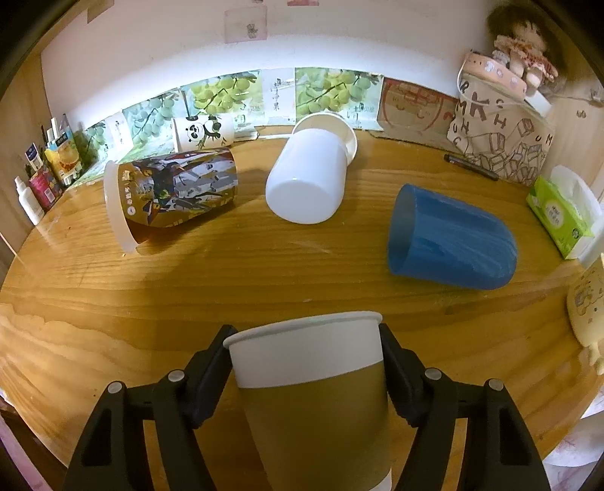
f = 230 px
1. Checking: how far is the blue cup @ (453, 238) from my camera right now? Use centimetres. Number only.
12.6
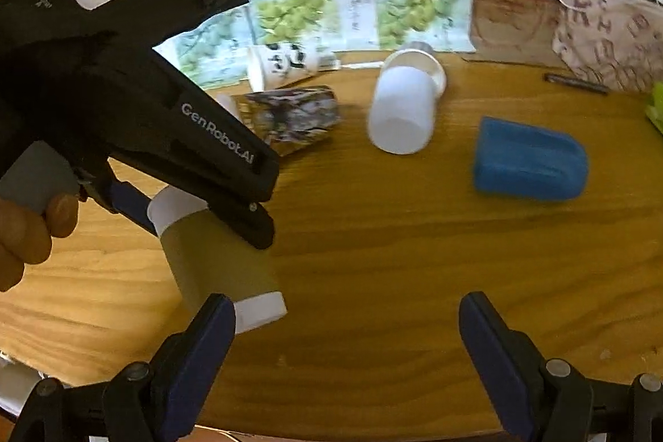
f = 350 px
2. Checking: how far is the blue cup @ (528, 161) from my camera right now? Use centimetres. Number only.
25.8
